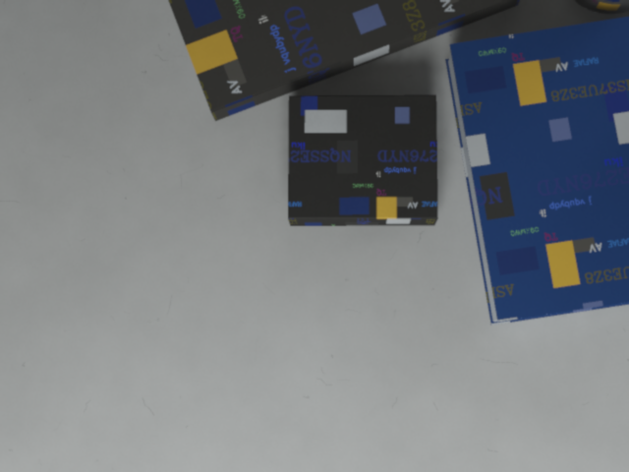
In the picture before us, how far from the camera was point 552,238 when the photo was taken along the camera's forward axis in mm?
668

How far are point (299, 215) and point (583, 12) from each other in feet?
0.742

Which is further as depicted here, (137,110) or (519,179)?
(137,110)

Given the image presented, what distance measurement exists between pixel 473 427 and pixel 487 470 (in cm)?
2.7

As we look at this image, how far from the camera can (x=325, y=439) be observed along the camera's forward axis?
68.7cm

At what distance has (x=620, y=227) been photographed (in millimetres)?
668

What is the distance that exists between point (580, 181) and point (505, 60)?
8.6 centimetres

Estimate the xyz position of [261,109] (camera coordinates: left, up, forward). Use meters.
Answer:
(0.033, 0.080, 0.718)

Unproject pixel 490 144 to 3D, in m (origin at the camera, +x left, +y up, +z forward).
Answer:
(-0.106, 0.055, 0.677)

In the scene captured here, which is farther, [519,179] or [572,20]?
[572,20]

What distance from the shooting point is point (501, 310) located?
0.663m

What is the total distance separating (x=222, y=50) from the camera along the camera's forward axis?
70.1 centimetres

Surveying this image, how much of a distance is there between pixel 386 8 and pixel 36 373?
1.025 feet

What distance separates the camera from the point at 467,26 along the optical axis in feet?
2.366

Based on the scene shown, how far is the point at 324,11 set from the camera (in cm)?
70.2

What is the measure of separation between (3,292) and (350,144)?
0.771ft

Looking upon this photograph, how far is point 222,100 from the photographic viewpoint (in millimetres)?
696

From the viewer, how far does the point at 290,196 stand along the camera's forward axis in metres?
0.679

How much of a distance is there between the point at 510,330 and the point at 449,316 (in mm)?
38

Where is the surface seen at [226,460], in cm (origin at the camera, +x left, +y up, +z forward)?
(5.3, -13.6, 68.7)
